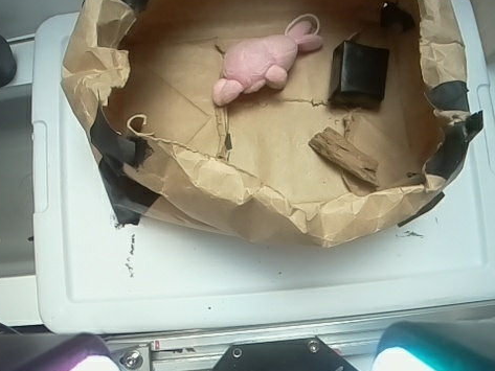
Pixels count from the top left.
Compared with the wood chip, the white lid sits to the left in the photo.
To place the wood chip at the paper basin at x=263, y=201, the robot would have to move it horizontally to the left in the image.
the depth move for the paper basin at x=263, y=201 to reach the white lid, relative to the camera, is farther
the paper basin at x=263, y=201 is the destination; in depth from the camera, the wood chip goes closer
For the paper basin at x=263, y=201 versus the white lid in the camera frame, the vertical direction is up.
